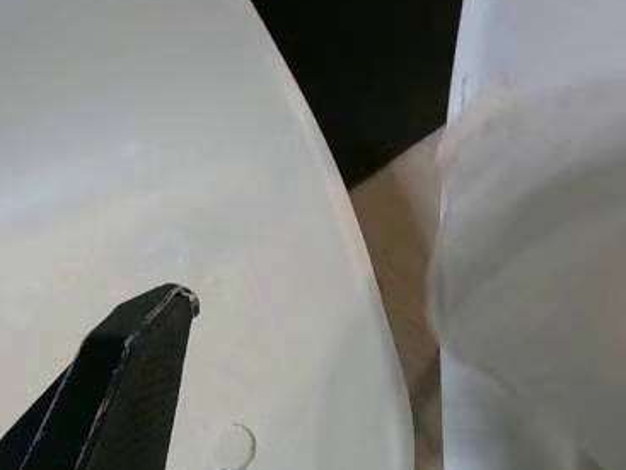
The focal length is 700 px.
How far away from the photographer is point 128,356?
0.089m

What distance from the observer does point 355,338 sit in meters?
0.449

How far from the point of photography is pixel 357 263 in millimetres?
464

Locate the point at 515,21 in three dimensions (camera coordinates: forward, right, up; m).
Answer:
(0.378, 0.113, 0.120)

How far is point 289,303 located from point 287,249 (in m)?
0.038

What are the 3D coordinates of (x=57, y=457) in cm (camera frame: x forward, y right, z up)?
(7.8, -2.8, -2.4)

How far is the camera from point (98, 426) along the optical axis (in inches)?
3.18

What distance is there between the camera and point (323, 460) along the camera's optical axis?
0.422 metres

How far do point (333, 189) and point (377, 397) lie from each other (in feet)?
0.473

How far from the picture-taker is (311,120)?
493 mm

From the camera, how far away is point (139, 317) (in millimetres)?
97

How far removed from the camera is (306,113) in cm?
49.1

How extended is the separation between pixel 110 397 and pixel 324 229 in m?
0.395

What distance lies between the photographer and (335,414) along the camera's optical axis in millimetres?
433

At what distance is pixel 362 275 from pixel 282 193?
84mm

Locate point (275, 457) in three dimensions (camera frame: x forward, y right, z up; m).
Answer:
(0.430, -0.022, -0.136)
